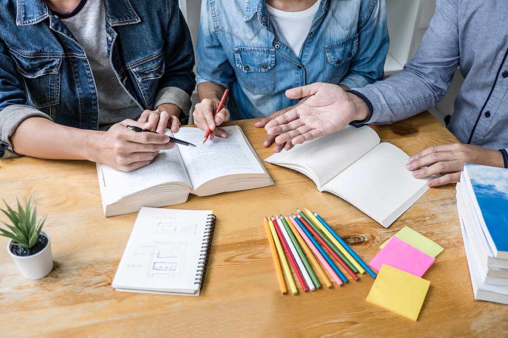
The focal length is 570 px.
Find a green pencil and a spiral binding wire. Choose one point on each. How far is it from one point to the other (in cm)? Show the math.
Green pencil: pixel (301, 254), depth ≈ 87.6 cm
Spiral binding wire: pixel (205, 249), depth ≈ 88.6 cm
Difference in the image plane ≈ 14.8 cm
Depth difference = 88.6 - 87.6 = 1.0 cm
Total distance = √(difference in the image plane² + depth difference²) = √(14.8² + 1.0²) = 14.8 cm
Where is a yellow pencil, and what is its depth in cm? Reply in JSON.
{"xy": [275, 258], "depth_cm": 87.2}
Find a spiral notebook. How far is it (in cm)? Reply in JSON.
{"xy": [166, 252], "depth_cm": 87.9}
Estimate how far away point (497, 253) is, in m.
0.785
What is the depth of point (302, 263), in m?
0.868
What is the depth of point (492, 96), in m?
1.167
